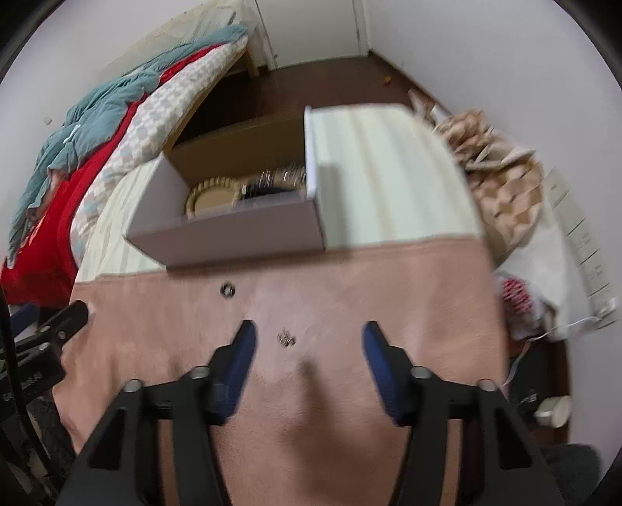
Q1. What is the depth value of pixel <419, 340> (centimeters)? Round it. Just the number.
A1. 16

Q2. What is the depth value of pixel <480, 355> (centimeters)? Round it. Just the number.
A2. 14

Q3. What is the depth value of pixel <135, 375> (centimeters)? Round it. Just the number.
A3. 18

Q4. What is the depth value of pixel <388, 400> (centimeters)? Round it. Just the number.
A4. 7

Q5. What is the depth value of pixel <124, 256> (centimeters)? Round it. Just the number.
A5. 25

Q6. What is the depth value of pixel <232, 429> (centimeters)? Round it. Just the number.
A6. 15

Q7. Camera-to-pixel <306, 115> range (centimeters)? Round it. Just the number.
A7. 19

